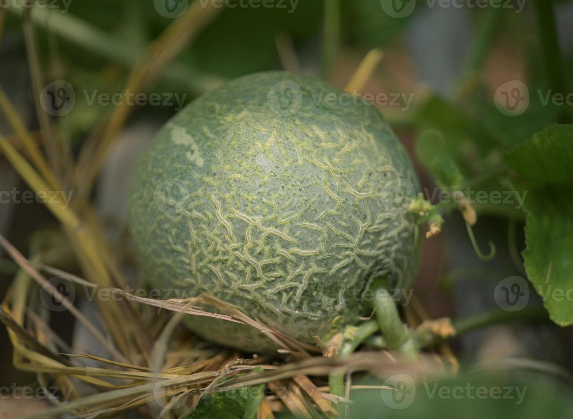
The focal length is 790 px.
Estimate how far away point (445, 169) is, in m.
0.383
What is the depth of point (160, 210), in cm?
37.9
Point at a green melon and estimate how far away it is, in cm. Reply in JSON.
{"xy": [274, 207], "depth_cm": 36.1}
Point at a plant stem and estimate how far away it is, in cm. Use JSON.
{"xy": [467, 326], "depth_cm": 40.8}
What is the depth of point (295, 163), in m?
0.366
